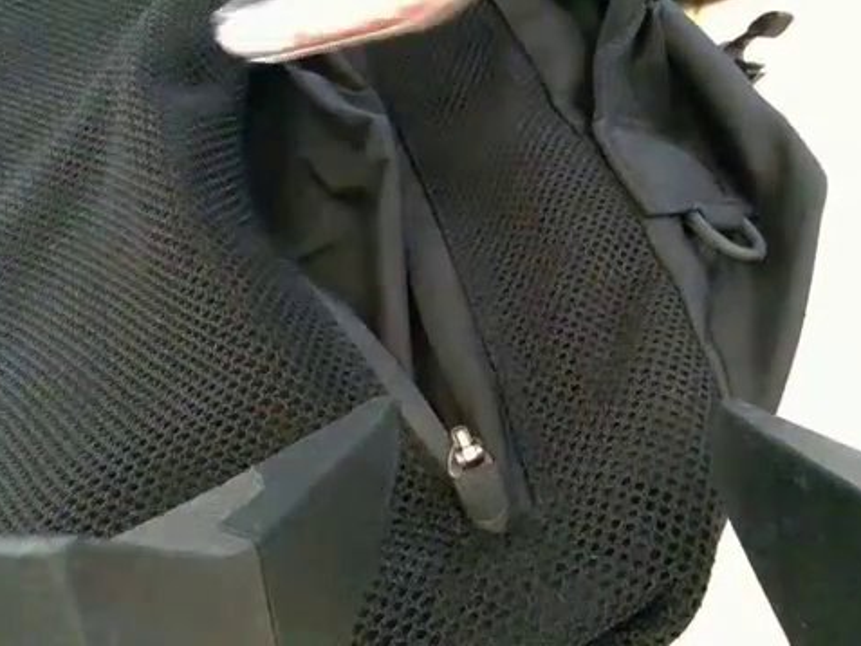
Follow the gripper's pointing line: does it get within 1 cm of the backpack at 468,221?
no

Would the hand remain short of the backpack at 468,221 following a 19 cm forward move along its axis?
no

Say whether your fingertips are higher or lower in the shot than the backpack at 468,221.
lower

